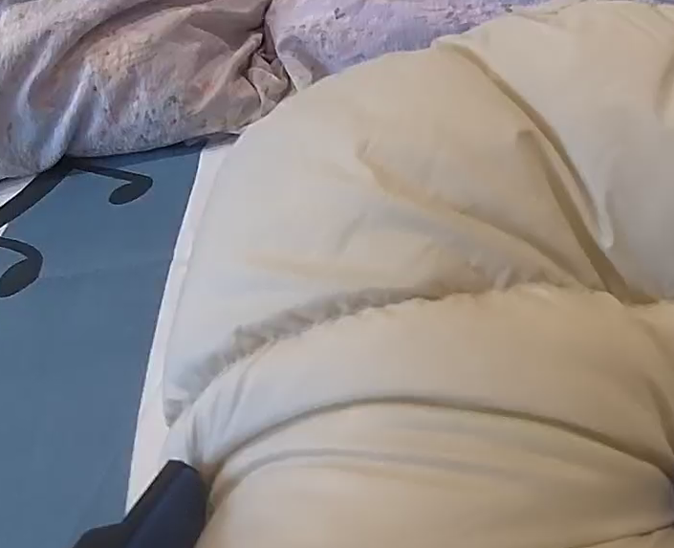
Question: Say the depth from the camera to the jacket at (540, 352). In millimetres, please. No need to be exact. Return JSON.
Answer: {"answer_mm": 87}

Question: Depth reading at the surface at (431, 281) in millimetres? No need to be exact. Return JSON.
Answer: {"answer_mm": 95}

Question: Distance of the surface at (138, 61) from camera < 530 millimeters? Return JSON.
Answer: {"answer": true}

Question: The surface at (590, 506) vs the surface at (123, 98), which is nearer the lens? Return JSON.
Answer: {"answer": "surface at (590, 506)"}

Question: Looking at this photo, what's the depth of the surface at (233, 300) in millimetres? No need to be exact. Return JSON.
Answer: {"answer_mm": 106}

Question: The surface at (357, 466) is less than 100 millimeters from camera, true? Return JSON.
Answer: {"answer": true}

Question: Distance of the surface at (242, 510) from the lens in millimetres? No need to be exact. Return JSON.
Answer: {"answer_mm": 92}

